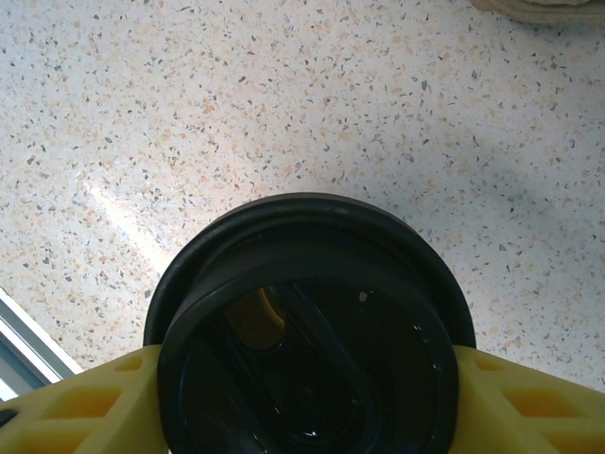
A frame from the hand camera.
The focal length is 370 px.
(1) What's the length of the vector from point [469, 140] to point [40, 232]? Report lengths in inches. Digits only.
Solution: 9.7
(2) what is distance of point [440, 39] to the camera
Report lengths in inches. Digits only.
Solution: 7.5
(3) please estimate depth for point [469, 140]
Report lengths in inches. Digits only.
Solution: 7.7
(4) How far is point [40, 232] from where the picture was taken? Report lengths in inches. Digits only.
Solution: 8.3
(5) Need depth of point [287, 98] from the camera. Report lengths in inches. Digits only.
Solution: 7.8
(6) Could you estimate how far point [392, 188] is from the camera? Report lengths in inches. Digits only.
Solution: 7.9
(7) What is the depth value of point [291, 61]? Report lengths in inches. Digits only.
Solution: 7.7
